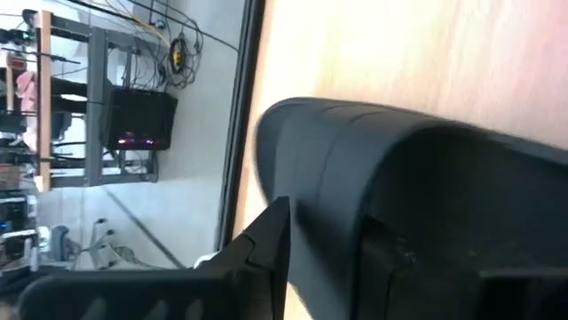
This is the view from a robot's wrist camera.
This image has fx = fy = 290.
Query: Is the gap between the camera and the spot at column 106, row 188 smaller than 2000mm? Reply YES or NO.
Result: NO
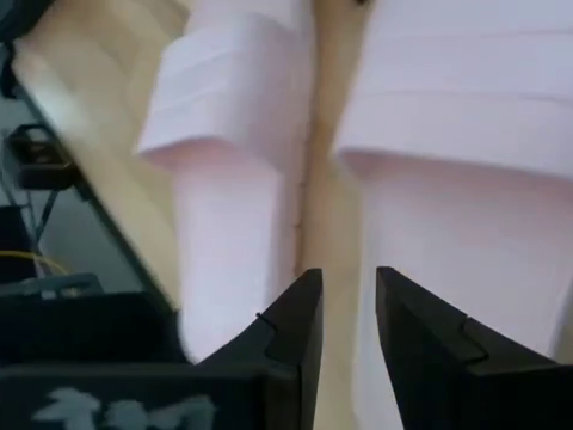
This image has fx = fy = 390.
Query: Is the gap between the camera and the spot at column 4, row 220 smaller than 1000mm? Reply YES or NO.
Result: NO
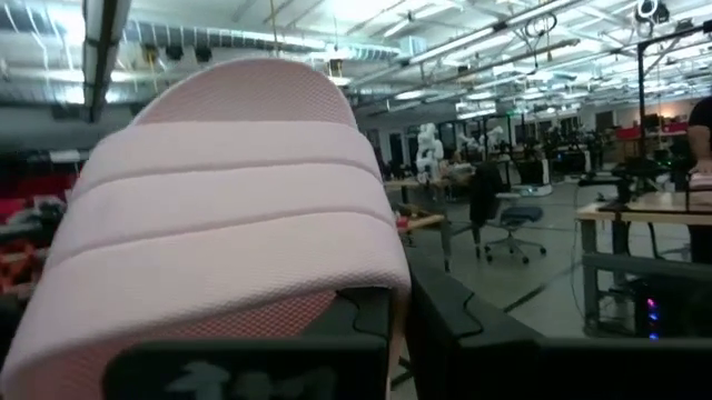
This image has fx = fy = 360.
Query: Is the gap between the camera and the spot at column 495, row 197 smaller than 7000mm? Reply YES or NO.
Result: YES
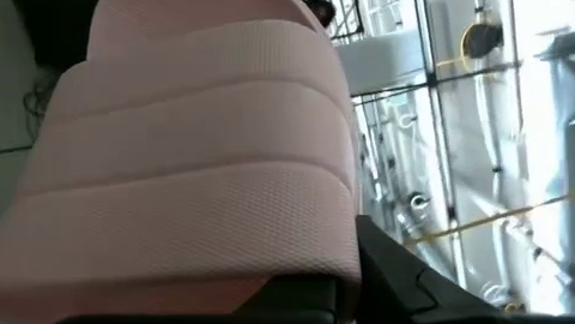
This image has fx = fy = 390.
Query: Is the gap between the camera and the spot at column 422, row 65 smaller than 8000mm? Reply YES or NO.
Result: YES
